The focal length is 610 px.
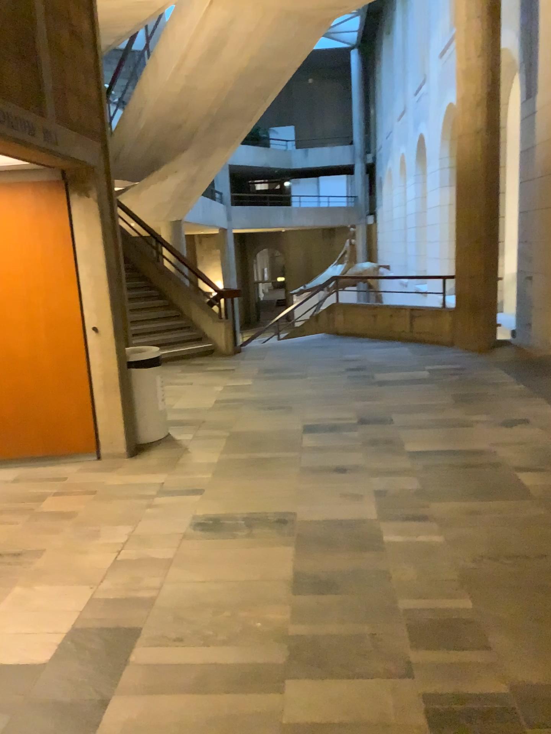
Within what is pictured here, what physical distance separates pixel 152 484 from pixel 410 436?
77.1 inches

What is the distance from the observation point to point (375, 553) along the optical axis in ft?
9.64

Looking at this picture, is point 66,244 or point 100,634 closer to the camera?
point 100,634

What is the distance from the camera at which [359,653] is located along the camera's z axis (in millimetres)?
2240

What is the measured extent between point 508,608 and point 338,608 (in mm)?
678

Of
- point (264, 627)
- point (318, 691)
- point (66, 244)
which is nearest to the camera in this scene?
point (318, 691)

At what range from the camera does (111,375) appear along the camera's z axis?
14.6 feet

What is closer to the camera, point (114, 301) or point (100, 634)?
point (100, 634)

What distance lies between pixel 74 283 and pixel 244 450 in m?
1.71

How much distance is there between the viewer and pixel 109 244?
4305 mm

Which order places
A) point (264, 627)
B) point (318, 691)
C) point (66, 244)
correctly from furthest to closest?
1. point (66, 244)
2. point (264, 627)
3. point (318, 691)

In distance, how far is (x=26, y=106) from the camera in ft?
12.0

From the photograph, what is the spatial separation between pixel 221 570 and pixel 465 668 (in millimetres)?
1181

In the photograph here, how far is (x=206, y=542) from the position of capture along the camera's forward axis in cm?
315

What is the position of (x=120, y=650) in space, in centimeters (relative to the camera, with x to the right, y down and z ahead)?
(-59, 112, 234)

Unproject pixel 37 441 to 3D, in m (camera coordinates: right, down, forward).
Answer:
(-1.76, 0.61, 4.52)

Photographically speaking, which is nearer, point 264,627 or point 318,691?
point 318,691

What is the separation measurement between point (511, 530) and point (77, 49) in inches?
174

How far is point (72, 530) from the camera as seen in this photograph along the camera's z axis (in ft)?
11.1

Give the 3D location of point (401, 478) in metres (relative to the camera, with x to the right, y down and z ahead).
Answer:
(0.80, 0.75, 3.83)

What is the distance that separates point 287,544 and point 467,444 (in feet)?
6.20

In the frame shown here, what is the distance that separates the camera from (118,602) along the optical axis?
2.66 m

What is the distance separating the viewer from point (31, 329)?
4355 millimetres
